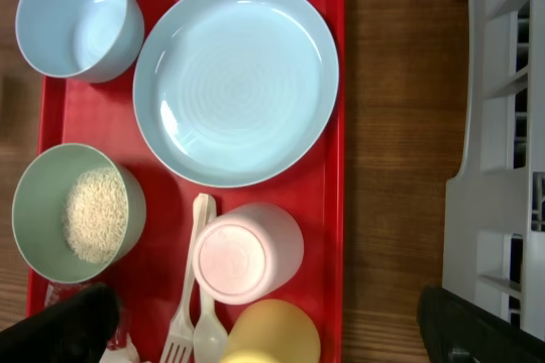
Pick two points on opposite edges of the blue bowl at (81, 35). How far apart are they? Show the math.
Physical span ≈ 11.4 cm
Edges: (17, 41), (142, 41)
Span in pixels = 142 - 17 = 125 px
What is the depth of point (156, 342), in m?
0.301
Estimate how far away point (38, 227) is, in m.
0.303
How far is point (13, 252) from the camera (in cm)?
34.6
